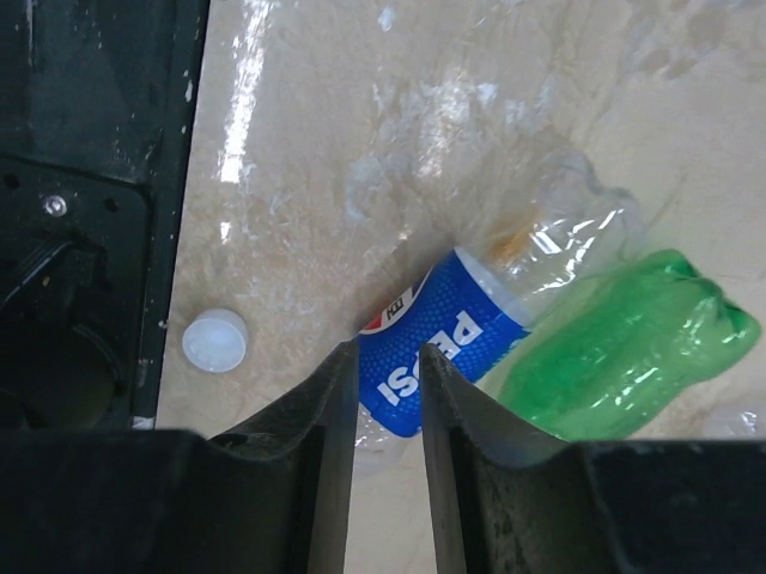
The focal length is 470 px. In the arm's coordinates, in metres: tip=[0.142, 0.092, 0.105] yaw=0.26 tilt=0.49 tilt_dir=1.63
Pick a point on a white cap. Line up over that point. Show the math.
White cap: pixel (213, 341)
Where the gripper would land: (369, 255)
Error right in the image ≈ -0.079 m
Error up in the image ≈ -0.038 m
Image right, in the arm's axes = (cos(yaw), sin(yaw)) = (cos(0.26), sin(0.26)) = (0.966, 0.257)
Image up, in the arm's axes = (-sin(yaw), cos(yaw)) = (-0.257, 0.966)
Move = error right × image right + error up × image up = -0.079 × (0.966, 0.257) + (-0.038) × (-0.257, 0.966) = (-0.067, -0.057) m
Goal = tip + move = (0.142, 0.092) + (-0.067, -0.057) = (0.075, 0.035) m
Distance to move = √((-0.067)² + (-0.057)²) = 0.088 m
Already lined up (within 0.02 m)? 0.088 ≥ 0.02, so no
